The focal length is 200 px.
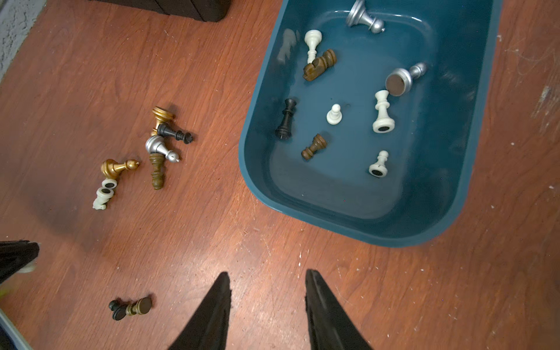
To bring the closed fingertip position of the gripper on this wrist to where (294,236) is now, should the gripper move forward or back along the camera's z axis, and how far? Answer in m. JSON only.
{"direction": "forward", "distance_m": 0.114}

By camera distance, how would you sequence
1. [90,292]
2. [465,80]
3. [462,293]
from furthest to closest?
[90,292] > [462,293] > [465,80]

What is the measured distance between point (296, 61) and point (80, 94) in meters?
0.344

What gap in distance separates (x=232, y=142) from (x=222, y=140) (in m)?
0.014

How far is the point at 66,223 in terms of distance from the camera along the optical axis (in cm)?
27.5

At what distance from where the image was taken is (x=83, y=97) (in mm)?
311

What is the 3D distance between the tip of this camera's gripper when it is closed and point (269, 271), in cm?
12.2

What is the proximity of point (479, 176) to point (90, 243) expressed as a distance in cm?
45.2

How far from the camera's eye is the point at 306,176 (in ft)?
0.698

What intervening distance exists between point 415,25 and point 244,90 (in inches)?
7.94

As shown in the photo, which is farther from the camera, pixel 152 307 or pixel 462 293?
pixel 152 307

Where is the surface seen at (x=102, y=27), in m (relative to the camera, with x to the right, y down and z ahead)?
(-0.289, -0.232, 0.333)

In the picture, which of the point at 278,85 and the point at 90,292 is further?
the point at 90,292

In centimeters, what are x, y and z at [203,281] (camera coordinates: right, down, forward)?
(-7.8, 11.4, 22.2)

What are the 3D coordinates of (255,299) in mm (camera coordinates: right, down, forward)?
(-17, 124, 206)

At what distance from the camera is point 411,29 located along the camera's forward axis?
21.5 centimetres

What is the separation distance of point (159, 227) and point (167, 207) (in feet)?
0.083

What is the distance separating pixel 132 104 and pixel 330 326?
1.138 ft

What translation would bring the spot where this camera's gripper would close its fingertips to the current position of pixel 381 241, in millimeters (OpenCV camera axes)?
(73, -8, 38)

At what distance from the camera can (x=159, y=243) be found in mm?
241

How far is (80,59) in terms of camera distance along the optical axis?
0.330 meters

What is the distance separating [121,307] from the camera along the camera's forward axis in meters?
0.228

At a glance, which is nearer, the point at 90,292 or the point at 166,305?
the point at 166,305

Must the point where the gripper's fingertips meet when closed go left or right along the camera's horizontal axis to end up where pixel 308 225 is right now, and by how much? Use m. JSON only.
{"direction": "right", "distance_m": 0.037}

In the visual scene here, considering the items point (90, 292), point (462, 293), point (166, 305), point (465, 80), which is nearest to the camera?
point (465, 80)

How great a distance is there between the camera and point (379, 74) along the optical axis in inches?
8.46

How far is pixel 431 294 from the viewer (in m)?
0.176
